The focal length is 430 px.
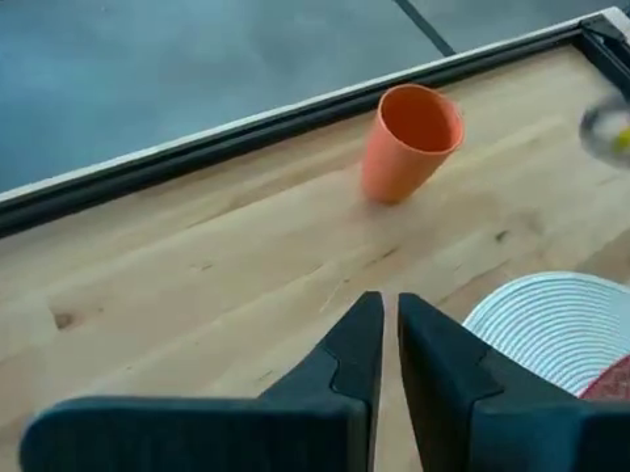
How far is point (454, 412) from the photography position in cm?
6.3

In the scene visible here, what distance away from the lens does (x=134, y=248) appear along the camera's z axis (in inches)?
15.10

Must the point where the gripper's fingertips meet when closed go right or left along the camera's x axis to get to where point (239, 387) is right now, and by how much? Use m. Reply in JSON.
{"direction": "left", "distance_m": 0.079}

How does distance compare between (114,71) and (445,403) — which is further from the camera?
(114,71)

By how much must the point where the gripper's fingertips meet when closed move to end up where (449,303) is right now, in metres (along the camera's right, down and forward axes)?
(0.112, 0.046, 0.296)

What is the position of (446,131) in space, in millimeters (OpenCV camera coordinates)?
(123, -97, 388)

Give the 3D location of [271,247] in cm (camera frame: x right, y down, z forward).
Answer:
(-4.0, 1.0, 40.3)

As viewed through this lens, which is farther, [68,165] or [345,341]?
[68,165]

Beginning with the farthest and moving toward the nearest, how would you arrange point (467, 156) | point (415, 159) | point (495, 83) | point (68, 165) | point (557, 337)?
point (68, 165) → point (495, 83) → point (467, 156) → point (557, 337) → point (415, 159)

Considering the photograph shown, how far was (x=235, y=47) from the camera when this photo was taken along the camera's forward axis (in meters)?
1.656

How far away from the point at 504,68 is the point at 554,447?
0.652 m

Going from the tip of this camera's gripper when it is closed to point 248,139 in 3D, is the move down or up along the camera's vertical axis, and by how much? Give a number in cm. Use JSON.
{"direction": "up", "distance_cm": 11.8}

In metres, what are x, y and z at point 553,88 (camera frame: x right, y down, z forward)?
(0.342, -0.212, 0.583)

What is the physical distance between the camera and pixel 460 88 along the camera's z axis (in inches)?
21.53

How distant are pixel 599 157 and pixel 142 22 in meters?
1.645

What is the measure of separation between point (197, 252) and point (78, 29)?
1568 mm

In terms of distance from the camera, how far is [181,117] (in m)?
1.460

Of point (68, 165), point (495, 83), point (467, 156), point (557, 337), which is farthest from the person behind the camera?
point (68, 165)

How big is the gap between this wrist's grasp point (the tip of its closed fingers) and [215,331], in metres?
0.278

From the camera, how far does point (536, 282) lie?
430 mm

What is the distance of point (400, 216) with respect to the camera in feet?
1.448

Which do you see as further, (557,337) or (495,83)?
(495,83)

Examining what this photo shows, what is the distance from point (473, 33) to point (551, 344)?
1970 millimetres

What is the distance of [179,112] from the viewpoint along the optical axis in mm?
1471

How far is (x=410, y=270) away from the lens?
41.4 cm

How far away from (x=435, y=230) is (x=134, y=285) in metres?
0.291

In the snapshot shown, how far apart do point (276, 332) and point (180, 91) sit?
4.448 feet
